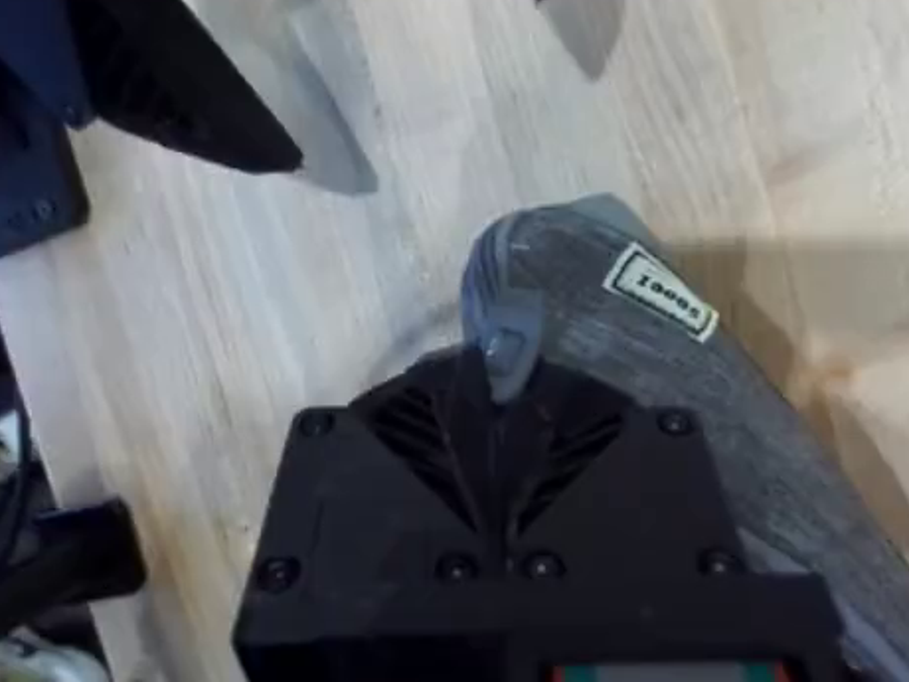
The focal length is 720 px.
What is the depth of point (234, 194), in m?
0.317
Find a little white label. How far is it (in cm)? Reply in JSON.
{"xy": [643, 279], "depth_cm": 21.6}
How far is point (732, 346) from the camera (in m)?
0.213
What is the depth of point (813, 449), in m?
0.205
